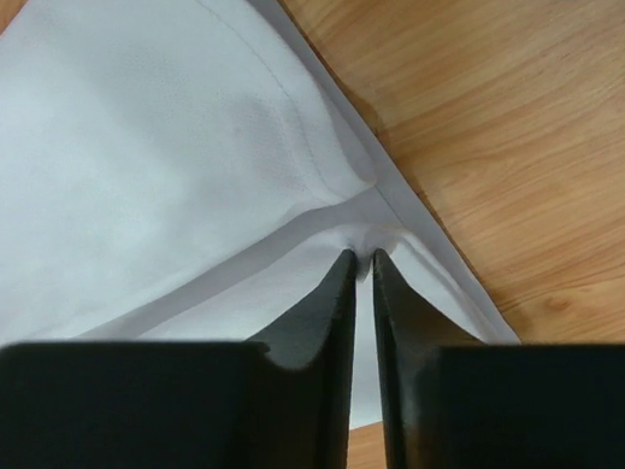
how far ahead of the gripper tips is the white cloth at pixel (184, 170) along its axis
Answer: 3.5 centimeters
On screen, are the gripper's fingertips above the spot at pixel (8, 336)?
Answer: Yes
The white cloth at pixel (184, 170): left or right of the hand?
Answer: Left
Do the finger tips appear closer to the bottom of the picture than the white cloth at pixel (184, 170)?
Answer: Yes
